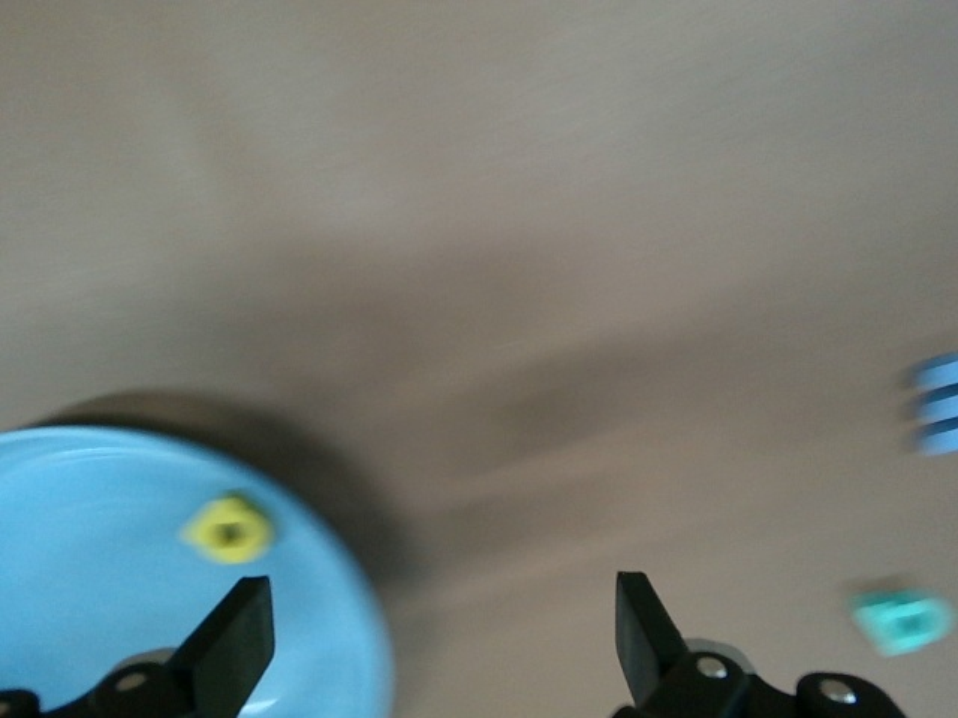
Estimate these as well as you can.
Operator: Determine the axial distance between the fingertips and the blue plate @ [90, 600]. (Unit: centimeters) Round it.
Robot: 6 cm
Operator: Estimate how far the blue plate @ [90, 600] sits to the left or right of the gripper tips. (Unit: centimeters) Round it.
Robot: 15 cm left
